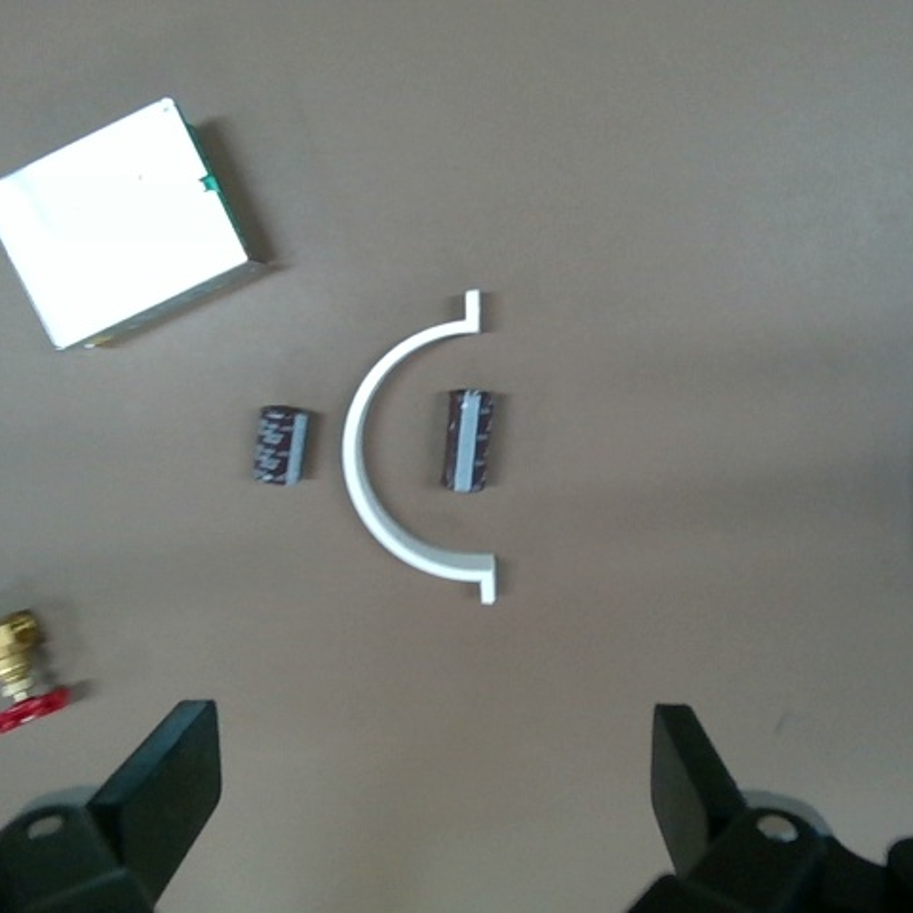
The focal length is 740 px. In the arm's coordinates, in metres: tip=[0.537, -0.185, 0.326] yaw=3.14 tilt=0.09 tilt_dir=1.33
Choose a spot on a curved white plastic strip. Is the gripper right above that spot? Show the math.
Curved white plastic strip: pixel (451, 565)
Going straight down, the gripper lands at: (475, 481)
Error right in the image ≈ -0.017 m
Error up in the image ≈ -0.059 m
Image right, in the arm's axes = (cos(yaw), sin(yaw)) = (cos(3.14), sin(3.14)) = (-1.000, 0.002)
Image up, in the arm's axes = (-sin(yaw), cos(yaw)) = (-0.002, -1.000)
Move = error right × image right + error up × image up = -0.017 × (-1.000, 0.002) + (-0.059) × (-0.002, -1.000) = (0.017, 0.059) m
Goal = tip + move = (0.537, -0.185) + (0.017, 0.059) = (0.554, -0.126) m
Length of the move = √(0.017² + 0.059²) = 0.061 m
Lined up (within 0.02 m)? 0.061 ≥ 0.02, so no
